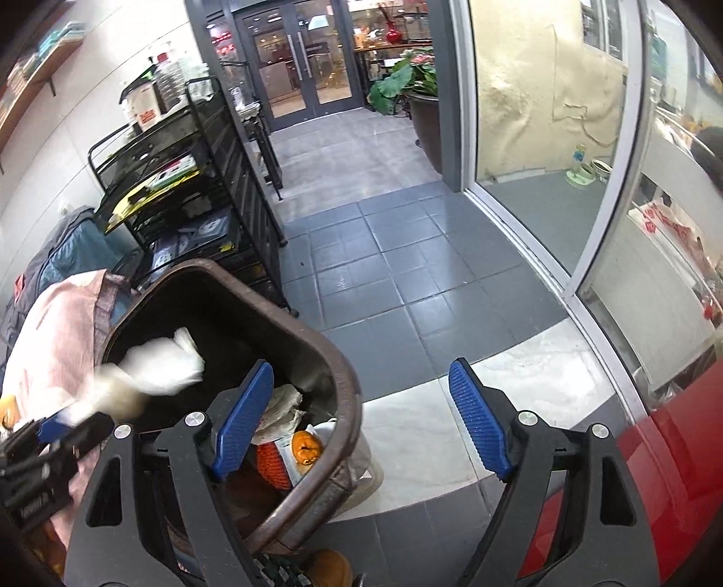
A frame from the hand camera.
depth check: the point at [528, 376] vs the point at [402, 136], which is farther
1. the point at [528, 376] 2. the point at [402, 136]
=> 2
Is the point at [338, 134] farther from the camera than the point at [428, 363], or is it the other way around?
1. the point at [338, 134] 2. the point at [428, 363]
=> 1
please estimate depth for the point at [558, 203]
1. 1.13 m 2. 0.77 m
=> 1
